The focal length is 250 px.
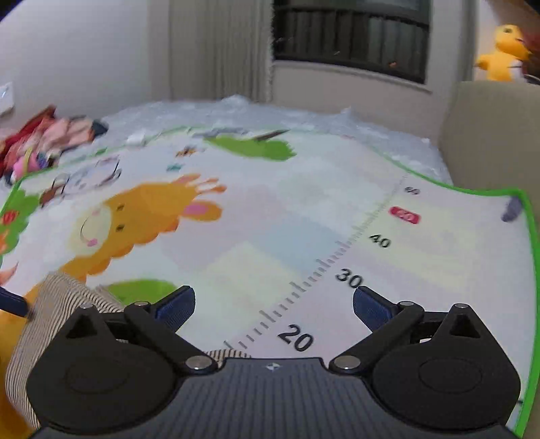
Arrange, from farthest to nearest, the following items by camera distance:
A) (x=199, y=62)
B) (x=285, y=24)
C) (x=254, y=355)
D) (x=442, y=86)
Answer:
(x=199, y=62) > (x=285, y=24) > (x=442, y=86) > (x=254, y=355)

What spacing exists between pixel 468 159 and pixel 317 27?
1.831 meters

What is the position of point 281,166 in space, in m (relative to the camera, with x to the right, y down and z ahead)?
(0.018, -0.130, 0.511)

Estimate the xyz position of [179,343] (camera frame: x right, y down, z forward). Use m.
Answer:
(-0.026, 0.032, 0.062)

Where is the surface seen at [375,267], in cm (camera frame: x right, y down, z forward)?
(12.7, 4.7, 29.4)

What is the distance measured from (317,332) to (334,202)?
241 millimetres

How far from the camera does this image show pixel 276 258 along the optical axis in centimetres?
30.3

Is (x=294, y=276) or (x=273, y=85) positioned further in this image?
(x=273, y=85)

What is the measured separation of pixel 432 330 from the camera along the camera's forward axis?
72 mm

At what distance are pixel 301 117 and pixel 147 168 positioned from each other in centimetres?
66.2

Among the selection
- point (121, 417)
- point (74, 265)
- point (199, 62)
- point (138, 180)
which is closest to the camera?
point (121, 417)

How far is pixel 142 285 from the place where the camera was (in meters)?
0.259

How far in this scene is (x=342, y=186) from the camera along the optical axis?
45.7 centimetres

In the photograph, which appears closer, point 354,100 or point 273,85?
point 354,100

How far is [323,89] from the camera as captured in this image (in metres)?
1.756

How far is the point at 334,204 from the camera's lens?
40.7cm

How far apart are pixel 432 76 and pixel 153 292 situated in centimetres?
201.1

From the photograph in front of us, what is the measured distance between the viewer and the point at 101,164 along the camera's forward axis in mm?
554

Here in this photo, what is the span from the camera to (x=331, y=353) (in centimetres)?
20.6

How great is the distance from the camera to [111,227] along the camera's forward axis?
1.115 ft

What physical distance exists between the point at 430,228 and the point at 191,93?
2.276 meters

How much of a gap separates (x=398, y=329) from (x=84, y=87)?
1939 mm

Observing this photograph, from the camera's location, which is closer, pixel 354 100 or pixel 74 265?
pixel 74 265
